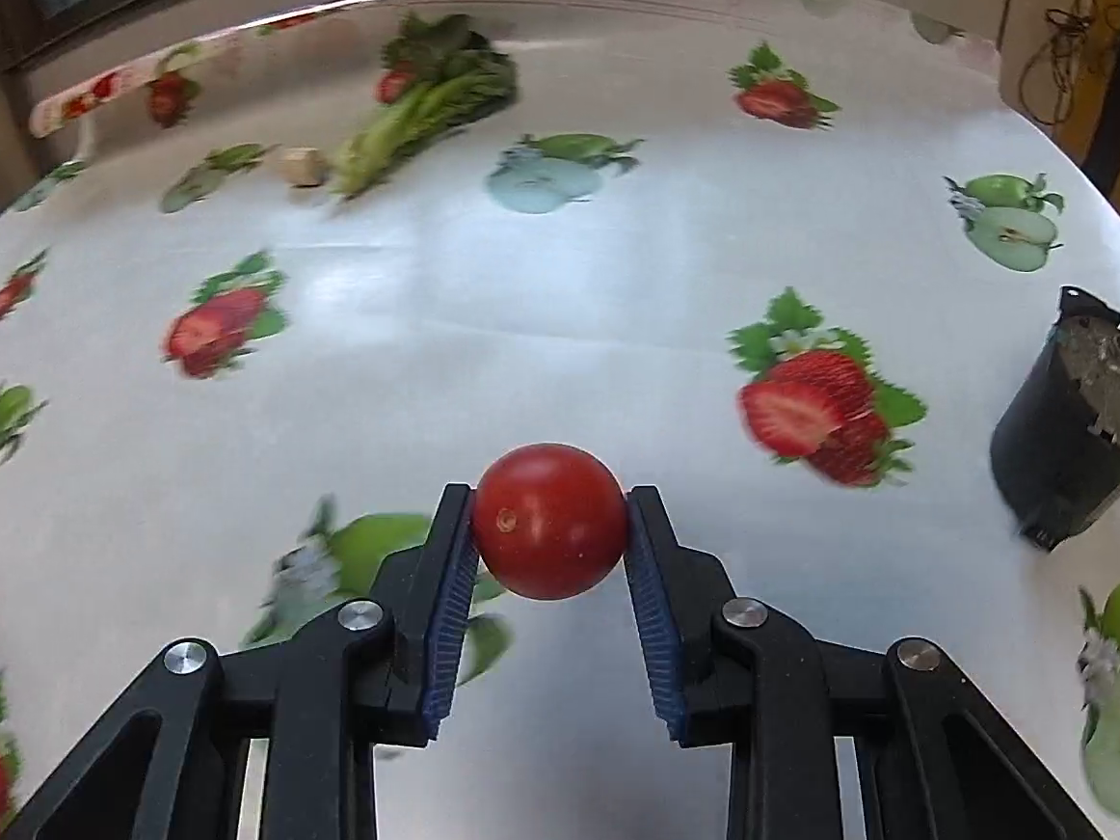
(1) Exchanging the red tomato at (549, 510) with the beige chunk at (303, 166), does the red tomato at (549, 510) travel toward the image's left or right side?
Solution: left
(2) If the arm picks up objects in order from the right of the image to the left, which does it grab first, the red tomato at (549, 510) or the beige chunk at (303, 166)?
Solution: the red tomato
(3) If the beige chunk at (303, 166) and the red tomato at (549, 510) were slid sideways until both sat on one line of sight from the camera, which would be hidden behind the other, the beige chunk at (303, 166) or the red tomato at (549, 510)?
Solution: the beige chunk
